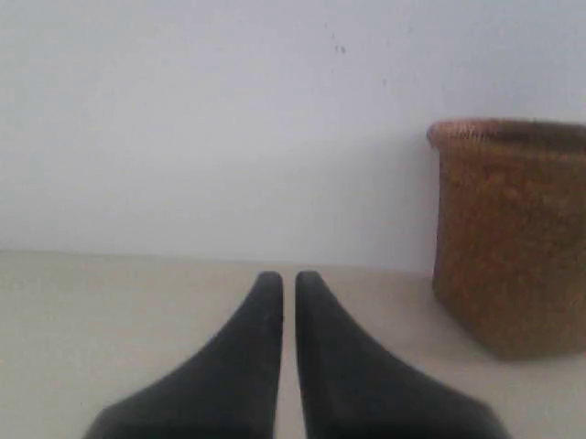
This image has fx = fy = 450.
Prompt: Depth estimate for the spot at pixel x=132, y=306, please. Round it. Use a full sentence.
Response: The z-distance from the camera to the spot at pixel x=132, y=306 is 0.56 meters.

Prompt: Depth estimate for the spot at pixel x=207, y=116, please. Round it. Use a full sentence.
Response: The z-distance from the camera to the spot at pixel x=207, y=116 is 0.65 meters.

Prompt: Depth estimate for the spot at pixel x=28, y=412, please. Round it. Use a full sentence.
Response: The z-distance from the camera to the spot at pixel x=28, y=412 is 0.39 meters.

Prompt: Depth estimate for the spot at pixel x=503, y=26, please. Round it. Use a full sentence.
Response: The z-distance from the camera to the spot at pixel x=503, y=26 is 0.60 meters.

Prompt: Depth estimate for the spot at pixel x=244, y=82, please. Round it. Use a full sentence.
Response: The z-distance from the camera to the spot at pixel x=244, y=82 is 0.63 meters.

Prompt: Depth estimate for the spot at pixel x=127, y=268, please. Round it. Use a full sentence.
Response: The z-distance from the camera to the spot at pixel x=127, y=268 is 0.66 meters.

